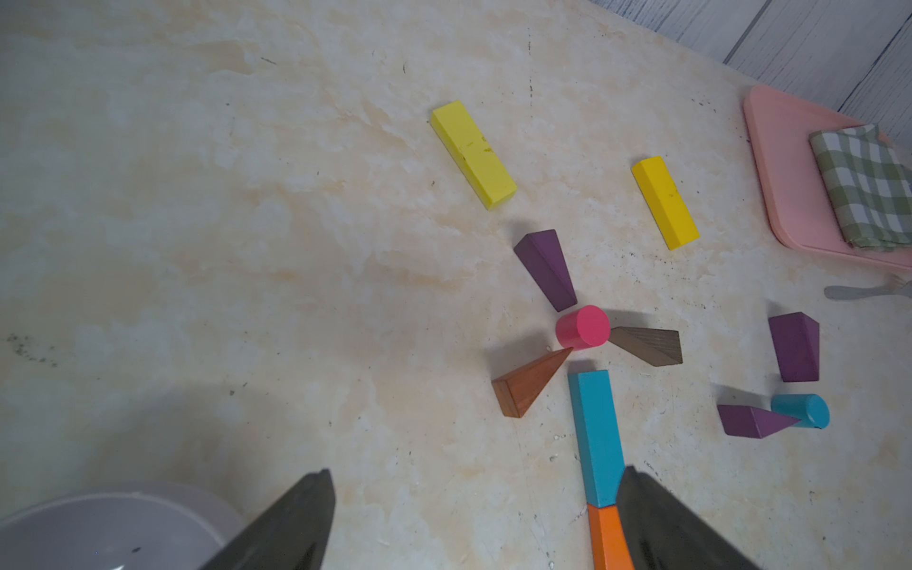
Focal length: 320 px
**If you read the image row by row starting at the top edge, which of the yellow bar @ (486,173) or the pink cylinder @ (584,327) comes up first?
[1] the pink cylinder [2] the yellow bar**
[2] the yellow bar

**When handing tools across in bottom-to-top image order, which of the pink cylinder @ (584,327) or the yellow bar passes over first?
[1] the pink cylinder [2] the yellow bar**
[1] the pink cylinder

